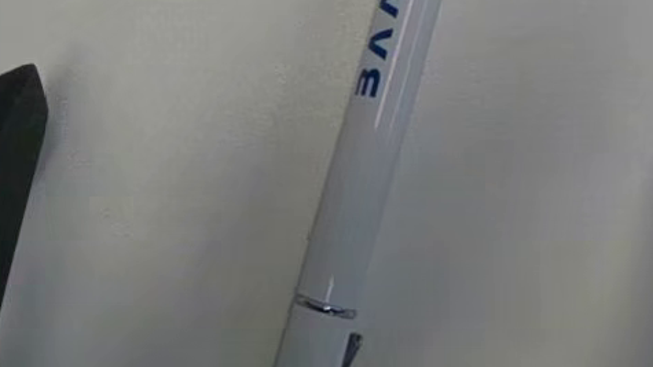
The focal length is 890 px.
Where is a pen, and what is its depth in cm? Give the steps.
Position in the image: (392, 79)
Edges: (334, 150), (398, 167)
Apparent size = sqrt((398 - 334)^2 + (167 - 150)^2) = 66 px
Physical size ≈ 1.0 cm
Distance from the camera = focal length * physical size / apparent size = 890 * 1.0 / 66 = 13.5 cm
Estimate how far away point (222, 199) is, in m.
0.136
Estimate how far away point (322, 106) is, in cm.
13.7
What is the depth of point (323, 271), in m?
0.130
